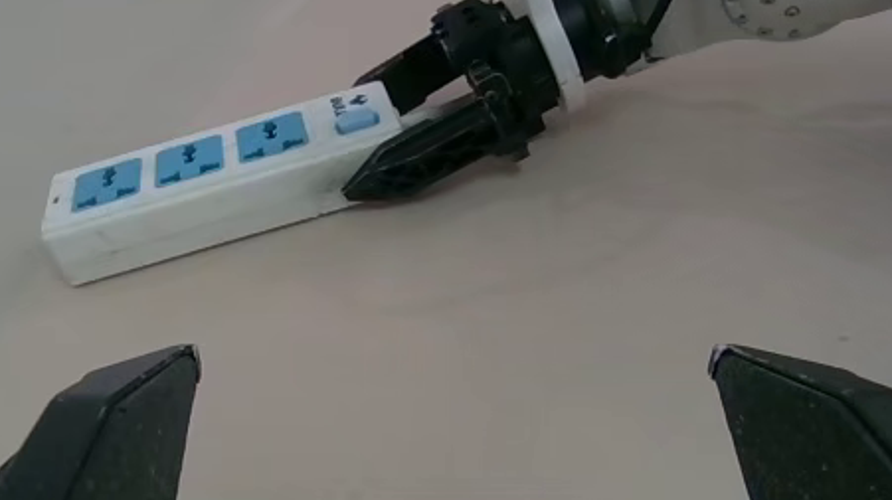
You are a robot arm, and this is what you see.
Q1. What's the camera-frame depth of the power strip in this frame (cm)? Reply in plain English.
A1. That's 36.9 cm.

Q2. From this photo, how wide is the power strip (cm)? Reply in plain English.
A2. About 5.7 cm.

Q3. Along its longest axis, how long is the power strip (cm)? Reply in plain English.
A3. That's around 17.6 cm.

